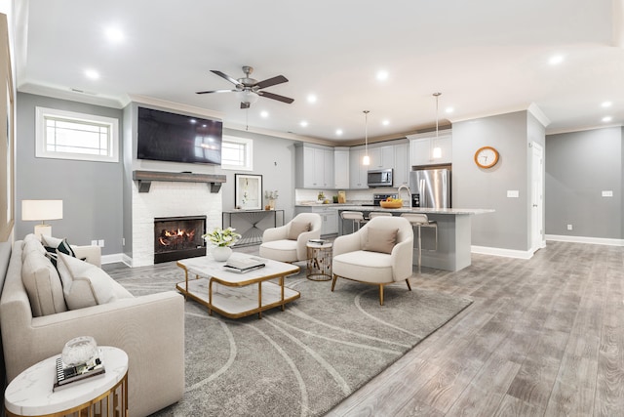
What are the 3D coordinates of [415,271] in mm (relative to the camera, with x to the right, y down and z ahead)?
(1536, 938, 4605)

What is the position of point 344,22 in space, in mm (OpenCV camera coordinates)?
(302, -1711, 2875)

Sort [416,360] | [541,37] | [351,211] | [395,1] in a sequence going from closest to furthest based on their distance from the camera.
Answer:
[416,360] < [395,1] < [541,37] < [351,211]

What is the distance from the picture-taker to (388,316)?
2846mm

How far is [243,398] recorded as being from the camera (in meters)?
1.69

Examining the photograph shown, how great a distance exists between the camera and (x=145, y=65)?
3.82 metres

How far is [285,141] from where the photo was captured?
7930 millimetres

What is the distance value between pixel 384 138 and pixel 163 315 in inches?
299

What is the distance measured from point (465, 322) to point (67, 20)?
4500 millimetres

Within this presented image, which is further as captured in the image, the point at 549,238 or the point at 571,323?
the point at 549,238

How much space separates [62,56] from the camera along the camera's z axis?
3557mm

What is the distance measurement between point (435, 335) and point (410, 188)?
4948 millimetres

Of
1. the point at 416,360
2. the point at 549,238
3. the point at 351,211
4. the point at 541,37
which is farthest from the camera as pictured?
the point at 549,238

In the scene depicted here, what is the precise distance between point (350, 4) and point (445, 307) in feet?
9.53

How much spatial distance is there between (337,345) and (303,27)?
9.25ft

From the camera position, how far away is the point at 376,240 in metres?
3.72

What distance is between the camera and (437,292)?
141 inches

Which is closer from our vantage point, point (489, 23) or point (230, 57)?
point (489, 23)

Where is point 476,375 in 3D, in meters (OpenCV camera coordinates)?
(1.02, 1.03, 1.93)

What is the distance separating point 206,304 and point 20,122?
13.4 feet

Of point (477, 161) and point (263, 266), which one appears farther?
point (477, 161)

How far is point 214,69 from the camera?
3.93 m

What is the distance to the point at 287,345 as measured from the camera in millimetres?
2301
